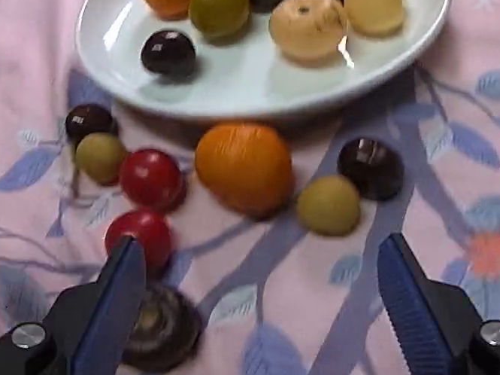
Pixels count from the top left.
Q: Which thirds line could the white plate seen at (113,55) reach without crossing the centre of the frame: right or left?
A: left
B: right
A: A
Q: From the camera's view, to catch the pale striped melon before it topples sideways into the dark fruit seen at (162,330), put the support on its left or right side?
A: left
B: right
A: A
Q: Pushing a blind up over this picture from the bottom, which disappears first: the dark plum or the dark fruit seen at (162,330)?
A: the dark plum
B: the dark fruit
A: B
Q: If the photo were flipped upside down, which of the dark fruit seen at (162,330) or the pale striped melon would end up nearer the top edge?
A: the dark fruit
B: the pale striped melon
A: A
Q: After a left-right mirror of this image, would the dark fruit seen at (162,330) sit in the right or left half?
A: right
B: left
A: A
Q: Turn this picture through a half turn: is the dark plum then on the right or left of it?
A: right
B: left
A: A
